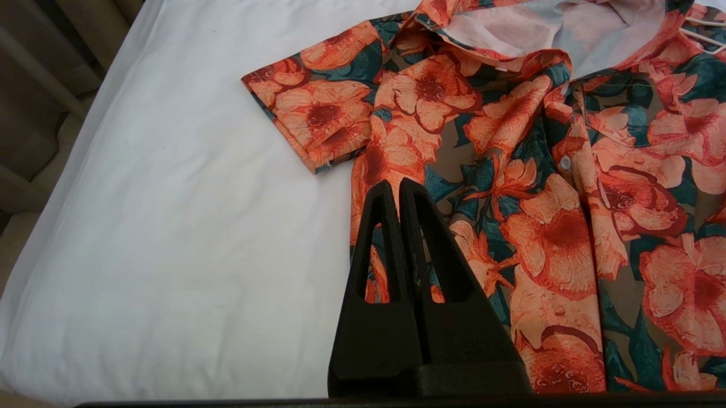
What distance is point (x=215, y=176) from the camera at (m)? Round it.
0.36
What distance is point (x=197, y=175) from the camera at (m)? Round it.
0.36
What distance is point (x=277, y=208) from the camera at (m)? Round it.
0.34
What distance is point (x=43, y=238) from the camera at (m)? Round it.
0.34
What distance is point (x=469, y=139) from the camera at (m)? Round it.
0.38
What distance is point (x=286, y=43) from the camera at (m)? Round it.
0.45
